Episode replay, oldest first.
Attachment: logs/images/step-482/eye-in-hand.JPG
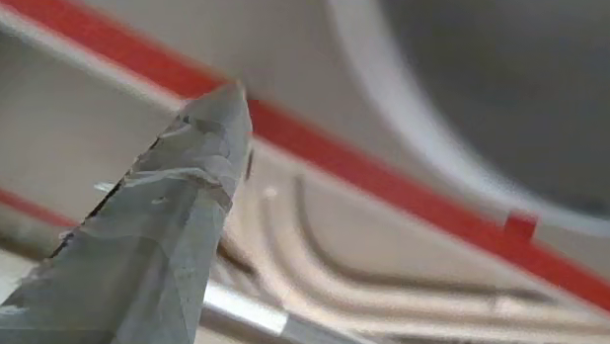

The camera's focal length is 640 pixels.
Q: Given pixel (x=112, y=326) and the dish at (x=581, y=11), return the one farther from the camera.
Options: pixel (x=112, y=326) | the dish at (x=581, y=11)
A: the dish at (x=581, y=11)
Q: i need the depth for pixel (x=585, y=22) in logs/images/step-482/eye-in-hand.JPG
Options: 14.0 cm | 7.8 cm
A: 14.0 cm
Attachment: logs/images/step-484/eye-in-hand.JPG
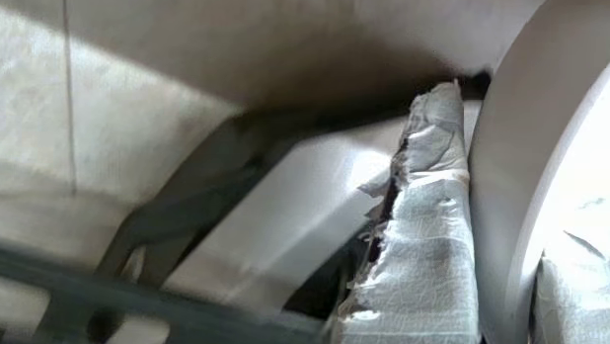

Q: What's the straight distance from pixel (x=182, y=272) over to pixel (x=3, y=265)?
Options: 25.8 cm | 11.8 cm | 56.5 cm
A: 25.8 cm
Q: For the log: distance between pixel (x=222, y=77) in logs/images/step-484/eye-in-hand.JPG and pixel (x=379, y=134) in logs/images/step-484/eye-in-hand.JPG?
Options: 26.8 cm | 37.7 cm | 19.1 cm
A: 26.8 cm
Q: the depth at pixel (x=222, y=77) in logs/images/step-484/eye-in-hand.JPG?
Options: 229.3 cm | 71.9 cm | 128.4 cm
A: 71.9 cm
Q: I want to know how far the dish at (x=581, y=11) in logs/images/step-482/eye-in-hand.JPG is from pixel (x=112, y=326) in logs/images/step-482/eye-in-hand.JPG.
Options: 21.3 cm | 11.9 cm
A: 11.9 cm
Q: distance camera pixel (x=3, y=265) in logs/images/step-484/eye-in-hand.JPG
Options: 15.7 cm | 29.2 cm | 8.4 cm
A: 29.2 cm
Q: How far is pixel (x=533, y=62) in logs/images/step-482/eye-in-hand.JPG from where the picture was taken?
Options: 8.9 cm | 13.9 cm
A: 13.9 cm
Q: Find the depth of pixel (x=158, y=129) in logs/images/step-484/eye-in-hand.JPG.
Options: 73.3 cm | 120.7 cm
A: 73.3 cm
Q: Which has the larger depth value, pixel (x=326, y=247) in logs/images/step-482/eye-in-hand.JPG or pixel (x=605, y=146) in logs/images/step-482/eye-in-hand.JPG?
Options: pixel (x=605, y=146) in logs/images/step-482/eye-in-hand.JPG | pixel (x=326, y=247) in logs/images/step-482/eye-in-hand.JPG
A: pixel (x=326, y=247) in logs/images/step-482/eye-in-hand.JPG
